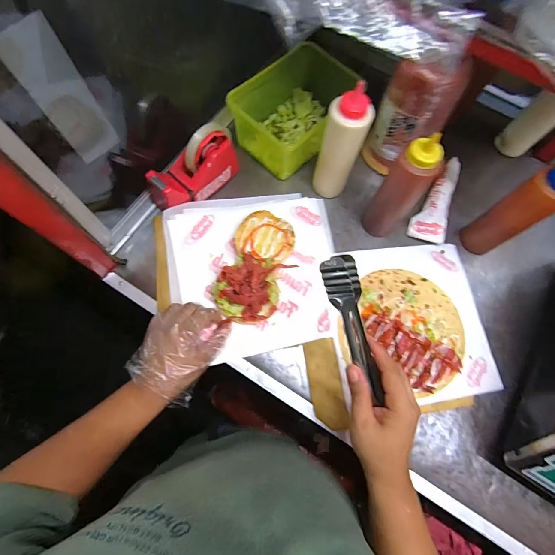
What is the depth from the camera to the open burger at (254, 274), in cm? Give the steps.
Edges: (281, 218), (230, 320)
Physical size across the view ≈ 18.3 cm
Size in the image = sqrt((281 - 230)^2 + (320 - 218)^2) = 114 px
Focal length ≈ 310 px
Distance from the camera = focal length * physical size / size in the image = 310 * 18.3 / 114 = 49.8 cm
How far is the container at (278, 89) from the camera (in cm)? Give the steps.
Edges: (331, 56), (249, 154)
Physical size across the view ≈ 23.3 cm
Size in the image = sqrt((331 - 249)^2 + (154 - 56)^2) = 128 px
Distance from the camera = focal length * physical size / size in the image = 310 * 23.3 / 128 = 56.4 cm
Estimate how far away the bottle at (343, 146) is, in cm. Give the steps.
Edges: (365, 81), (316, 193)
Physical size across the view ≈ 19.1 cm
Size in the image = sqrt((365 - 316)^2 + (193 - 81)^2) = 122 px
Distance from the camera = focal length * physical size / size in the image = 310 * 19.1 / 122 = 48.5 cm
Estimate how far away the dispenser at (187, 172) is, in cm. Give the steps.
Edges: (153, 202), (230, 136)
Physical size across the view ≈ 17.1 cm
Size in the image = sqrt((230 - 153)^2 + (202 - 136)^2) = 101 px
Distance from the camera = focal length * physical size / size in the image = 310 * 17.1 / 101 = 52.5 cm
